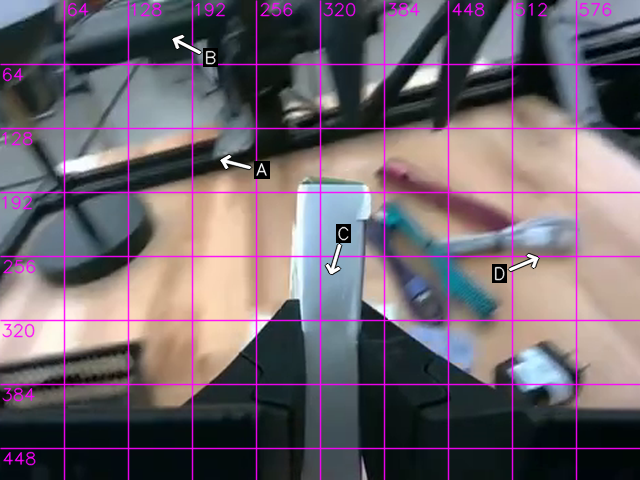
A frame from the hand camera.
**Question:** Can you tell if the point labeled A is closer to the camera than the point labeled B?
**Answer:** Yes

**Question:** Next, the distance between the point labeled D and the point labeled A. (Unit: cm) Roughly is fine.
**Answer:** 42 cm

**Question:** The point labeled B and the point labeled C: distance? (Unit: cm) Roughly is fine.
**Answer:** 92 cm

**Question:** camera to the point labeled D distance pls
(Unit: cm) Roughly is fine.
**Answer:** 38 cm

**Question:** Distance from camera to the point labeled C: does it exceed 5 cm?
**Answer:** Yes

